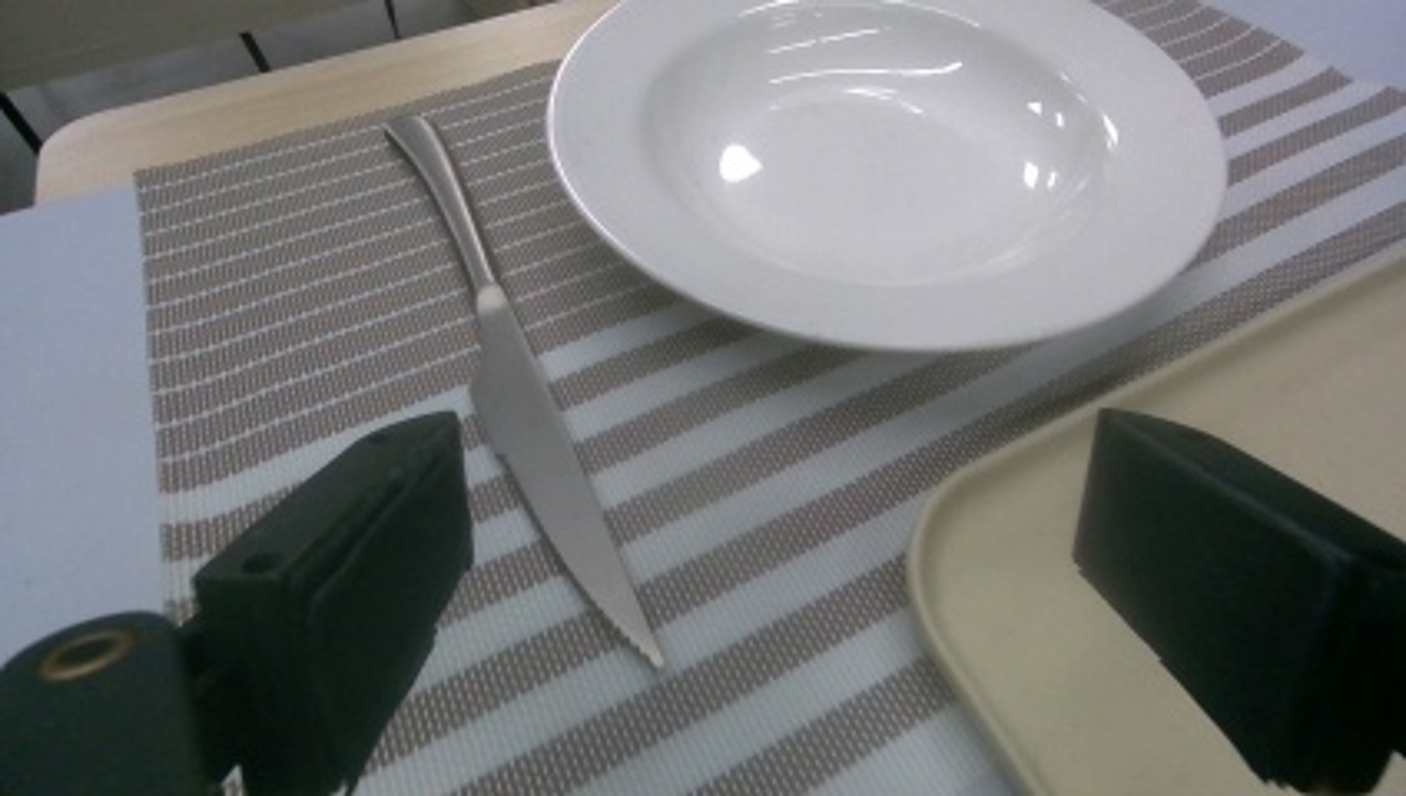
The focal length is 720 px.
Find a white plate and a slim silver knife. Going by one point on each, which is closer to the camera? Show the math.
White plate: at (910, 174), depth ≈ 25.4 cm
Slim silver knife: at (525, 426), depth ≈ 19.9 cm
Depths: 19.9 < 25.4
Closer: slim silver knife
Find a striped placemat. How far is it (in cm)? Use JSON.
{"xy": [767, 442], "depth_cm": 19.7}
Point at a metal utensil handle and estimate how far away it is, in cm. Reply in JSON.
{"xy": [412, 134], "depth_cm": 27.1}
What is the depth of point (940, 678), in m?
0.162
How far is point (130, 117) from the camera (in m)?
0.324
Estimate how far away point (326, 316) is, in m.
0.225
